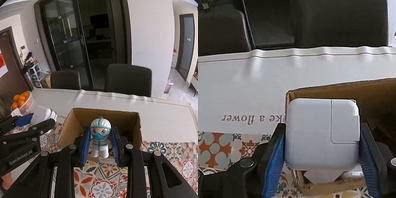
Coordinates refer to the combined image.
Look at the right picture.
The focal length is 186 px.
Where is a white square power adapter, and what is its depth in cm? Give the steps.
Pixel: (322, 132)
Endpoints: (285, 134), (359, 136)
Apparent span = √((359 - 285)² + (136 - 134)²) = 74 px
True span ≈ 4.3 cm
Distance from the camera = focal length × true span / apparent span = 186 × 4.3 / 74 = 10.8 cm
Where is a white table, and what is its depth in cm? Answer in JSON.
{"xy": [233, 81], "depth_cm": 50.4}
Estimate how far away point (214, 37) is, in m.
0.598
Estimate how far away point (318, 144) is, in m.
0.099
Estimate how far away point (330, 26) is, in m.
0.716
